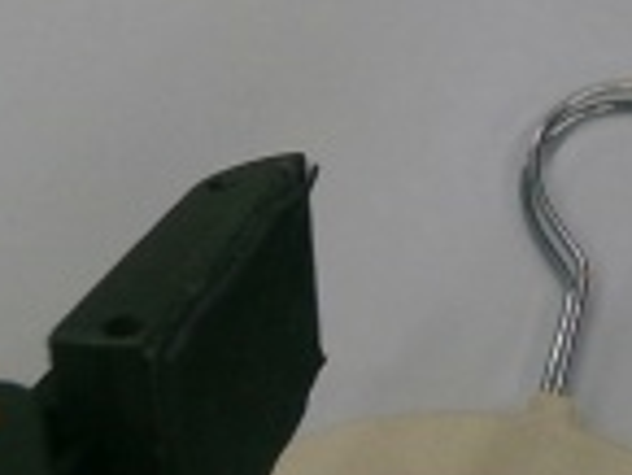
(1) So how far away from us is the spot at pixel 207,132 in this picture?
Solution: 225 millimetres
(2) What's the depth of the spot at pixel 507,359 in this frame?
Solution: 184 millimetres
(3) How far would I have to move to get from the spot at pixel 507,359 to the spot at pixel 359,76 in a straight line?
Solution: 80 millimetres
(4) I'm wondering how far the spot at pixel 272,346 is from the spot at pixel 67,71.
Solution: 168 millimetres
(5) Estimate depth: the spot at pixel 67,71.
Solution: 242 millimetres
